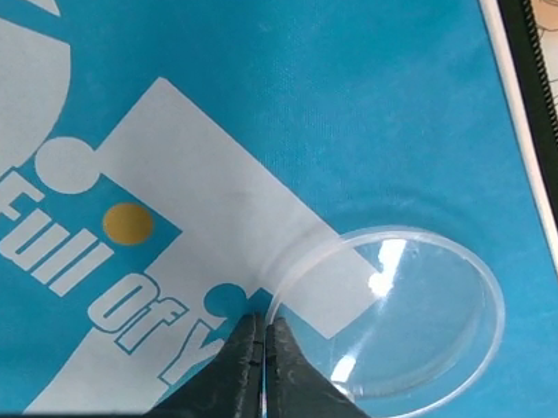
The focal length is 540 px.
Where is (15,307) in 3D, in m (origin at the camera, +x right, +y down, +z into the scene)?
(-0.063, 0.023, 0.124)

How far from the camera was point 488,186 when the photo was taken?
0.139 metres

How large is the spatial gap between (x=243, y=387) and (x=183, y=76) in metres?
0.064

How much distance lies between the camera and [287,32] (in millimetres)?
114

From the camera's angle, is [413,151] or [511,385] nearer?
[413,151]

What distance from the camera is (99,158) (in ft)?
0.378

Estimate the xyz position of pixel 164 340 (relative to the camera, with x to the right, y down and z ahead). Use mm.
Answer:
(-30, 35, 138)

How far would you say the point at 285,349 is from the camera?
0.364 feet

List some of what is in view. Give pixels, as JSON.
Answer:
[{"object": "clear round lid", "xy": [404, 322]}]

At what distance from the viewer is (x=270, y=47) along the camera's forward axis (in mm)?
114

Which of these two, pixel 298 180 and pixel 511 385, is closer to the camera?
pixel 298 180

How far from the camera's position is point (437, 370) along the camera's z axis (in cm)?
16.3

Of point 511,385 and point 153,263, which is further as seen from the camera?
point 511,385

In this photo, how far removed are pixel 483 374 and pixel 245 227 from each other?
0.309ft

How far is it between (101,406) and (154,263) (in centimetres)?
4.7

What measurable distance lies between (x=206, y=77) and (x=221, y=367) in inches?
2.33

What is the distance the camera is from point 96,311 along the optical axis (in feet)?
0.427

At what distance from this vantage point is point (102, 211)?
120 mm
